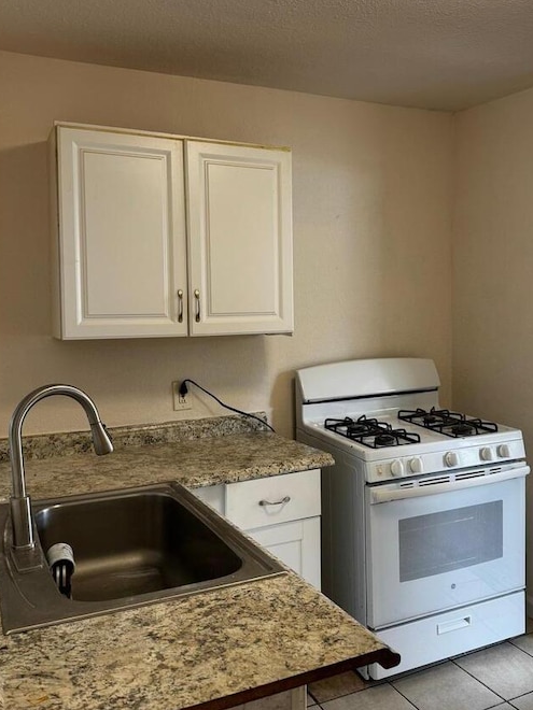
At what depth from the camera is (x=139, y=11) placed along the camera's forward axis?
2063 mm

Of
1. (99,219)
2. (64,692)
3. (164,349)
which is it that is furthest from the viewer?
(164,349)

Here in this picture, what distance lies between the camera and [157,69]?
2.61 m

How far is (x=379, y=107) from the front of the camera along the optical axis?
3.13m

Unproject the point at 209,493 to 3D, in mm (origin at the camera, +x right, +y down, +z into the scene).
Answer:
(-191, 465, 2263)

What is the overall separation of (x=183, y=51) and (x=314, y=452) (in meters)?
1.57

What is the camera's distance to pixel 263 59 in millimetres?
2507

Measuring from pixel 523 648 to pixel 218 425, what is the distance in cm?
157

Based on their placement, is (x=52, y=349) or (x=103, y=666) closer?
(x=103, y=666)

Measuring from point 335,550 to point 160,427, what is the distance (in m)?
0.88

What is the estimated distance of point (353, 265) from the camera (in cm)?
314

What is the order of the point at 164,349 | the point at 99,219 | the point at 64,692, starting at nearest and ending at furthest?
the point at 64,692 → the point at 99,219 → the point at 164,349

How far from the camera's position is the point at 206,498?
2.26 meters

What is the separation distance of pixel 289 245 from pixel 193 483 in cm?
100

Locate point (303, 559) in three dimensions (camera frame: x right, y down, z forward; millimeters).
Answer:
(135, 748, 2450)

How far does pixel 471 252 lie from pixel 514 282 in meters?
0.34

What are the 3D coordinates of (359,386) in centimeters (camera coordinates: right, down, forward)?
(43, 15, 307)

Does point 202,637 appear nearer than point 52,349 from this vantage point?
Yes

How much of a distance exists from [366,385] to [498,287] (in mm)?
787

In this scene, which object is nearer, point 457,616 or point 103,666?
point 103,666

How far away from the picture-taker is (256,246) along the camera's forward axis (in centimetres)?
254

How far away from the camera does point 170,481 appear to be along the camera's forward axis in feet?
6.94

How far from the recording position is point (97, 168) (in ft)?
7.50
